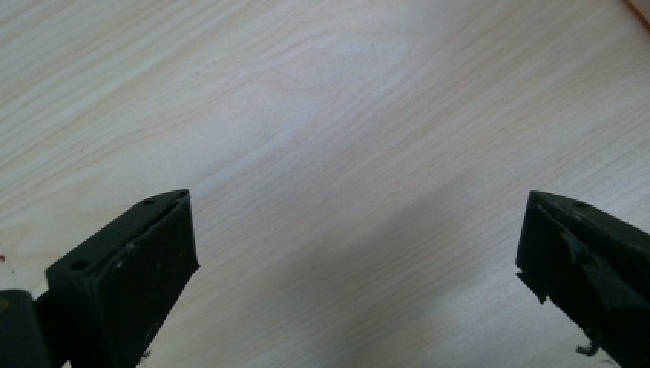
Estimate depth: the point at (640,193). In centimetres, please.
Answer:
12.2
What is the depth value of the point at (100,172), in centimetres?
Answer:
15.1
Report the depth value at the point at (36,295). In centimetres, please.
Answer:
14.9
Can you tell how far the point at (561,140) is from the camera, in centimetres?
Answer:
12.7
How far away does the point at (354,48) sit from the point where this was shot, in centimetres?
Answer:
14.1
